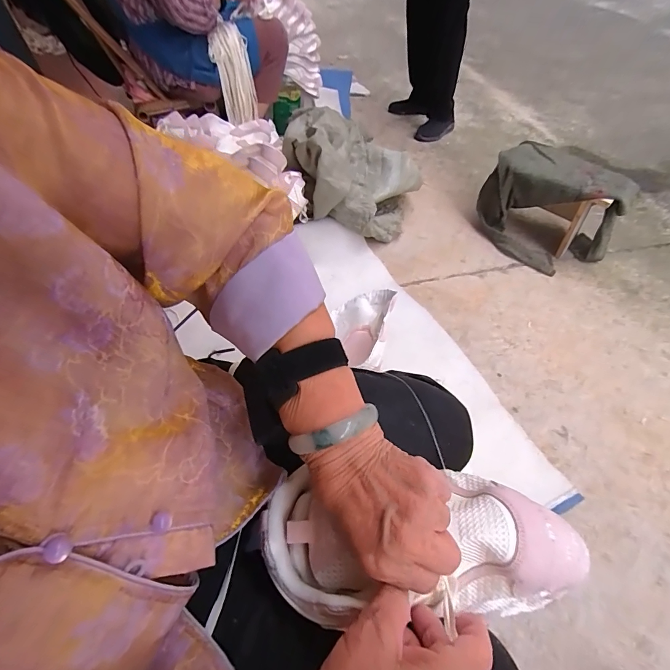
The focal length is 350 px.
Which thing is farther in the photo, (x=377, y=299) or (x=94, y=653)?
(x=377, y=299)

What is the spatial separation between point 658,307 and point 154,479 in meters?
1.445

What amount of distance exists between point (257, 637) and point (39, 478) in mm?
211

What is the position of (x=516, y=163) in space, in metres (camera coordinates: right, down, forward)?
(0.582, -0.551, 1.128)

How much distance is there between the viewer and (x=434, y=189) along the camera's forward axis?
142.8 centimetres

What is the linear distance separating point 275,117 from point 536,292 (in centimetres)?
116.4

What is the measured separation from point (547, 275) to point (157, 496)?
1273mm

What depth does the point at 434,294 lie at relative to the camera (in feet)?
3.537

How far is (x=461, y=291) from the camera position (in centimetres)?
108.3

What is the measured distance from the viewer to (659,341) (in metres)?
1.021

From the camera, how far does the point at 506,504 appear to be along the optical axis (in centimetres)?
27.0

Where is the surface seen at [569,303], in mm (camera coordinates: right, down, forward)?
(730, -99, 1097)

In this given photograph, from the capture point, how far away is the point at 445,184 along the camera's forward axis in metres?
1.448

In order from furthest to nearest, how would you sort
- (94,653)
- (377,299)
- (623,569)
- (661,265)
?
1. (661,265)
2. (623,569)
3. (377,299)
4. (94,653)

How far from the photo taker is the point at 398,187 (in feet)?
3.795

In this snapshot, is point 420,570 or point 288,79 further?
point 288,79

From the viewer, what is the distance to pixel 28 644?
0.150 m

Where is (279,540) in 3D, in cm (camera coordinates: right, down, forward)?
(-4.4, 16.3, 27.8)

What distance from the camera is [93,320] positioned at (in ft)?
0.603

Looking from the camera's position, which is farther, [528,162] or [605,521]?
[528,162]

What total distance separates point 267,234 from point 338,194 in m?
0.884

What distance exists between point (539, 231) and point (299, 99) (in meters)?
1.068

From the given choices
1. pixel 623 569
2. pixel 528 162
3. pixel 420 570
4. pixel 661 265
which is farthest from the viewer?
pixel 661 265
